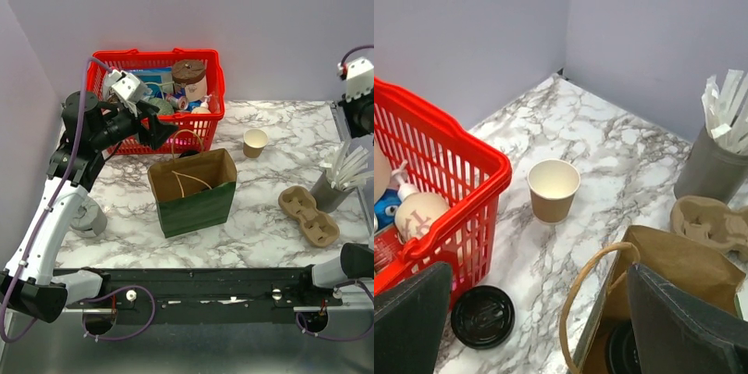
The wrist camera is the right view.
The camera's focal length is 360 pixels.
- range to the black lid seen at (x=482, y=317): 52.5 centimeters
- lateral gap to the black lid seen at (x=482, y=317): left 9.6 centimeters
